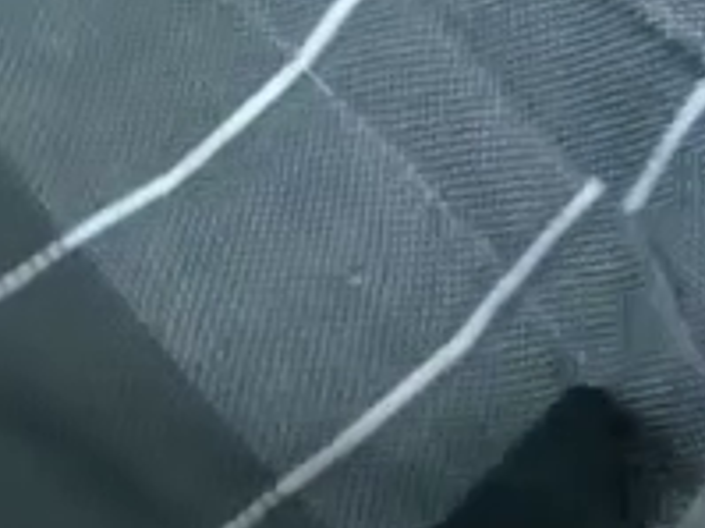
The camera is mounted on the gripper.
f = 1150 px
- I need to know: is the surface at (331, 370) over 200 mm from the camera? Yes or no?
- no
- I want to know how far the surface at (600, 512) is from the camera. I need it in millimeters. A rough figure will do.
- The depth is 82 mm.
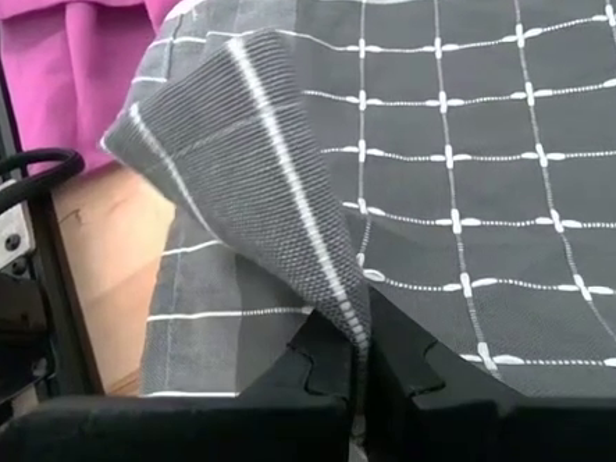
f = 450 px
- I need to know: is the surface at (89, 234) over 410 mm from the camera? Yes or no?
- no
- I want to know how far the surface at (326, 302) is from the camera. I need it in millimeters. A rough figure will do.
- The depth is 89 mm.
